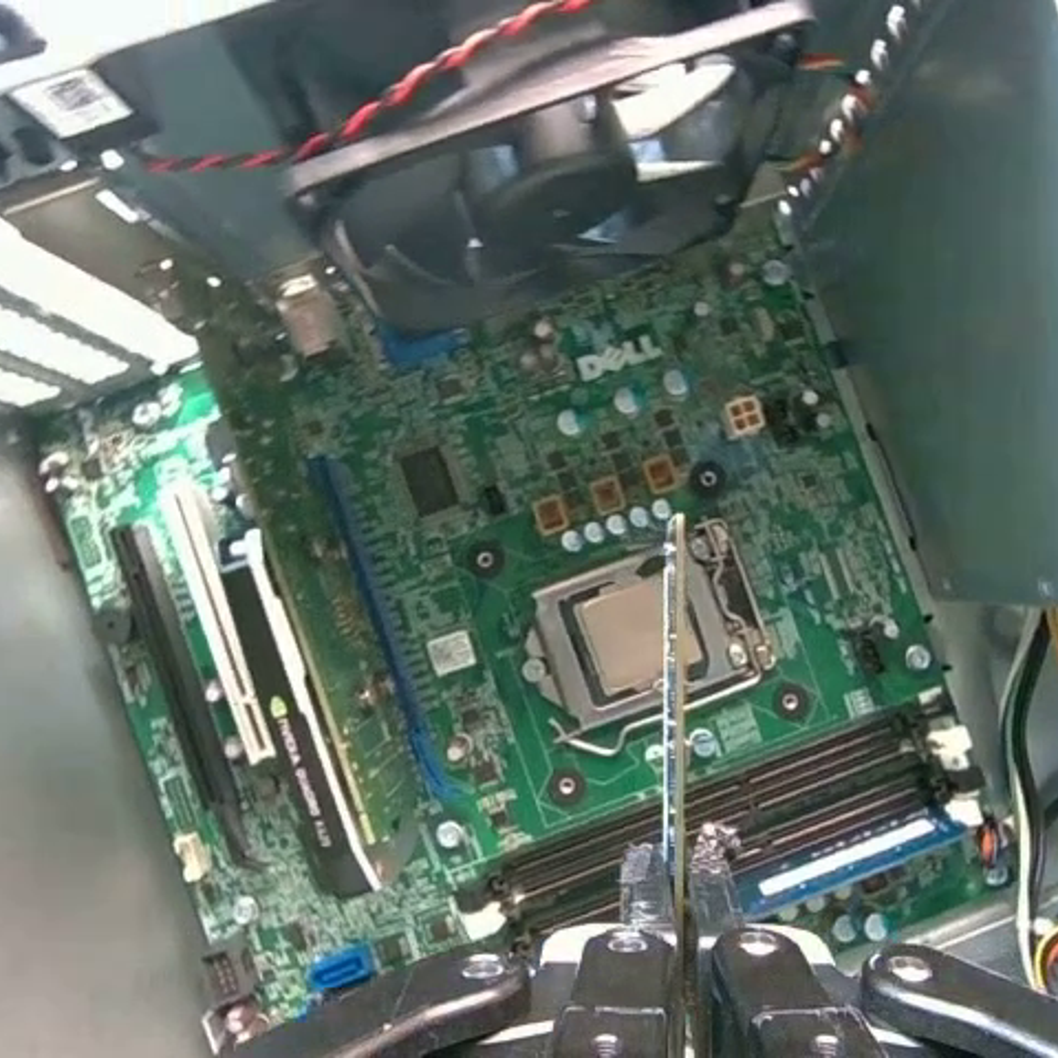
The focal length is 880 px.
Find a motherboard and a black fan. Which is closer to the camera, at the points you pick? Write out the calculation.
Motherboard: at (371, 556), depth ~ 27.4 cm
Black fan: at (596, 144), depth ~ 16.8 cm
Depths: 16.8 < 27.4
Closer: black fan
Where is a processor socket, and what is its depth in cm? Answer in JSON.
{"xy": [596, 638], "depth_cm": 27.0}
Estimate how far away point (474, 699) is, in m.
0.273
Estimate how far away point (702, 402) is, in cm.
28.0
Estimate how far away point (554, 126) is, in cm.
16.3
